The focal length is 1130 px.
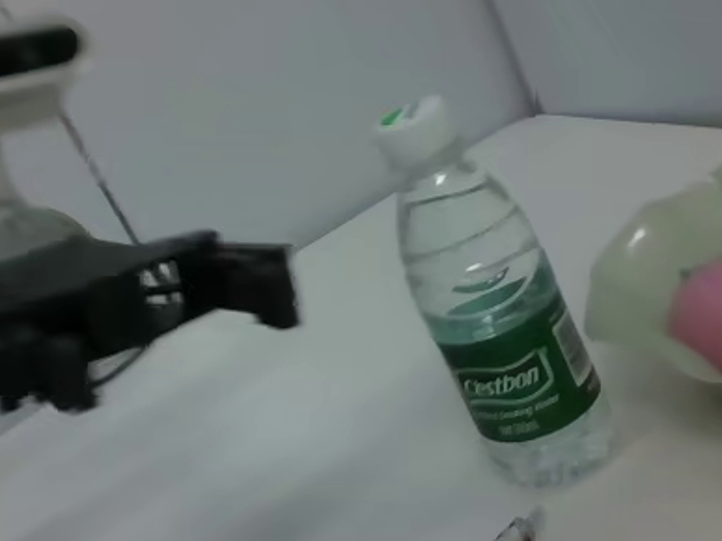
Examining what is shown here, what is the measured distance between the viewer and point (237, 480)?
644mm

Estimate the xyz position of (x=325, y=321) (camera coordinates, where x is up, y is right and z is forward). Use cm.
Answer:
(-3.6, -2.5, 79.3)

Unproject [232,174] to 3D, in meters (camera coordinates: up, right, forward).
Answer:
(0.081, -0.108, 0.944)

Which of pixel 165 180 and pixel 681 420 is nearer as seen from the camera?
pixel 681 420

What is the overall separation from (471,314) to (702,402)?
12.2 centimetres

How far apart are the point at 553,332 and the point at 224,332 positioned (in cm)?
42.3

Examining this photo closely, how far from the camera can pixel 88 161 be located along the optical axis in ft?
2.95

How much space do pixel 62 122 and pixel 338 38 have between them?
23.8 cm

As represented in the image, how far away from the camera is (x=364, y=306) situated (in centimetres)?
78.7

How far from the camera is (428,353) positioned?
681 millimetres

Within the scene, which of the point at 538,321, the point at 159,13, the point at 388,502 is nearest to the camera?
the point at 538,321

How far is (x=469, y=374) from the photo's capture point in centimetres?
49.0

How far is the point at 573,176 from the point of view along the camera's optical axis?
0.83 m

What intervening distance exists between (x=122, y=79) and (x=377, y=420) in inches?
15.88

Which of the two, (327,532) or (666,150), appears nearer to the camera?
(327,532)

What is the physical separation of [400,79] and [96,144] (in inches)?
10.43

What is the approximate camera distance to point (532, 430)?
1.613ft

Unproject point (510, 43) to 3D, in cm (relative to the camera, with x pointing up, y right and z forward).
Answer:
(19.5, 12.8, 98.4)

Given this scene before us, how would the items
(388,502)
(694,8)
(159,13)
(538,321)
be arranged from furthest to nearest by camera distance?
(159,13) > (694,8) > (388,502) > (538,321)

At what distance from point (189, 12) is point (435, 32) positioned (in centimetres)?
21.4

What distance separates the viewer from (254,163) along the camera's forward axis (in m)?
0.95

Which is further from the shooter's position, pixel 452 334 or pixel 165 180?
pixel 165 180

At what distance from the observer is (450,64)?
986 millimetres
